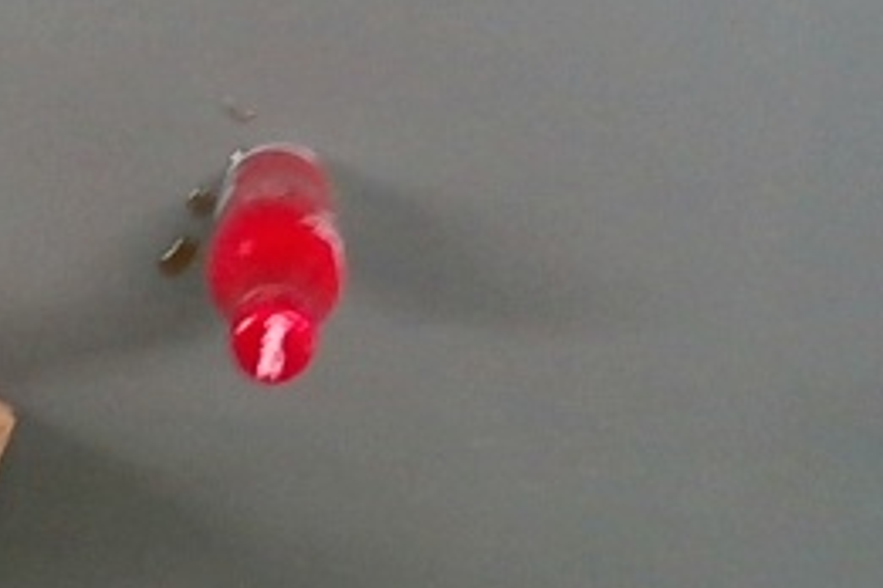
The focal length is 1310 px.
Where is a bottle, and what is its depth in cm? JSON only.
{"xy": [275, 272], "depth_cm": 45.6}
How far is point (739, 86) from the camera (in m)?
0.576
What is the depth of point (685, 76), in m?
0.575
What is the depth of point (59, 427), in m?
0.627
